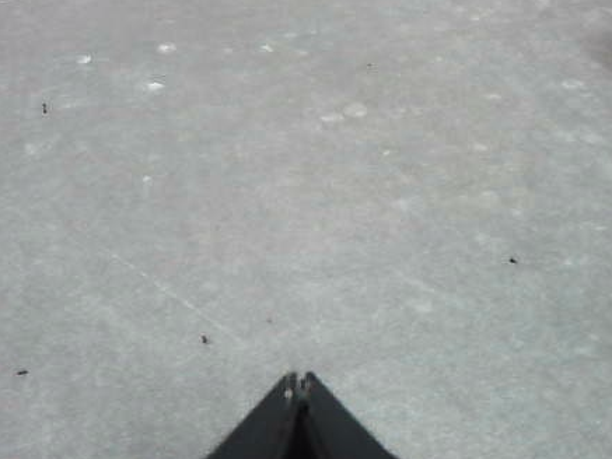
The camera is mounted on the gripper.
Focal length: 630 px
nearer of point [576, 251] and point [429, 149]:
Point [576, 251].
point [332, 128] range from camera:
412 millimeters.
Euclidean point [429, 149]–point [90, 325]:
221 millimeters.
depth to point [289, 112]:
432 millimeters.
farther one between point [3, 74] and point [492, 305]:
Point [3, 74].
